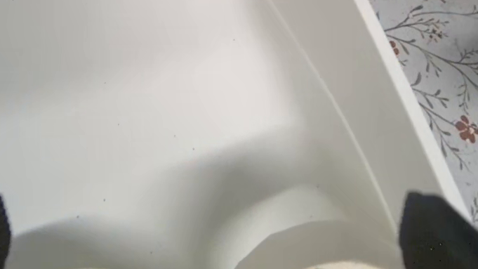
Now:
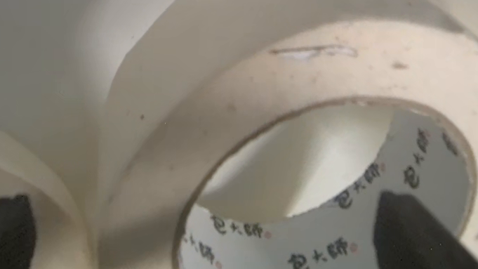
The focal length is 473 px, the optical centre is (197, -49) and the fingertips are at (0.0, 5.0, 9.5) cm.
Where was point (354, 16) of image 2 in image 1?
[359, 260]
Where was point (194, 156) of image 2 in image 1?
out of view
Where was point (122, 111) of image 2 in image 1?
out of view
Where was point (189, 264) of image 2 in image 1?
out of view
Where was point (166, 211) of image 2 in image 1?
out of view
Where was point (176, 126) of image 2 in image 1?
out of view
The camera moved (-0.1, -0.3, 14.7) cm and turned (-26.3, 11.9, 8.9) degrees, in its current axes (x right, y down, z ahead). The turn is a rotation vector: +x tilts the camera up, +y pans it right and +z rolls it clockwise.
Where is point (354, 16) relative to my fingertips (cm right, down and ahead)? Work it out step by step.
Match in image 1: (359, 260)
Lens distortion: small
With the camera's turn undone = (359, 260) rotated by (26.3, -11.9, -8.9) degrees = (260, -15)
Shift in x = 260 - 354 = -94 px
Pixels from centre = 260 - 197 = 63 px
Depth = (focal length * move right - pixels from centre * move ahead) / shift = (473 * (-0.1) - 63 * 14.7) / (-94) = (-47.3 - 926.1) / (-94) = -973.4 / (-94) = 10.4 cm
Right of the camera = (x - centre x) * depth / focal length = (354 - 197) * 10.4 / 473 = 3.5 cm
Down from the camera = (y - centre y) * depth / focal length = (16 - (-49)) * 10.4 / 473 = 1.4 cm
From the fingertips = (right, down, depth) - fingertips = (3.5, 1.4, 10.4) - (0.0, 5.0, 9.5) = (3.5, -3.6, 0.9) cm
If I closed now, would that point be between the fingertips? no
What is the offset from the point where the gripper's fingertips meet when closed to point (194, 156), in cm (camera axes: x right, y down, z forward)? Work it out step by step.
Match in image 1: out of view, so can't triangulate
Depth by eye: about 10.0 cm
Right of the camera: about -0.1 cm
Down from the camera: about 4.1 cm
From the fingertips = (right, down, depth) - fingertips = (-0.1, 4.1, 10.0) - (0.0, 5.0, 9.5) = (-0.1, -0.9, 0.5) cm
If I closed now, would that point be between the fingertips? maybe
